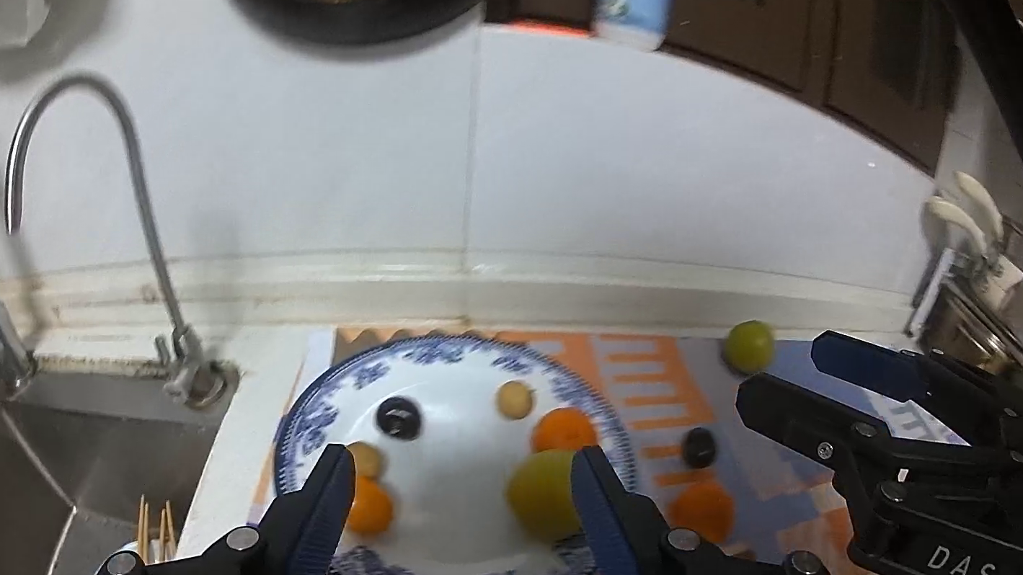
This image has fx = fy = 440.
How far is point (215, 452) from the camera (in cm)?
25.9
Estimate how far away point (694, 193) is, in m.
0.34
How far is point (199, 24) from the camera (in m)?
0.23
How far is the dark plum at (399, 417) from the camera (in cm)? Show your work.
Actual size ≈ 2.9 cm
Opposite edges: (375, 413), (421, 422)
Size in the image = √((421 - 375)² + (422 - 413)²) = 47 px
Distance = focal length · actual size / size in the image = 440 · 2.9 / 47 = 27.1 cm
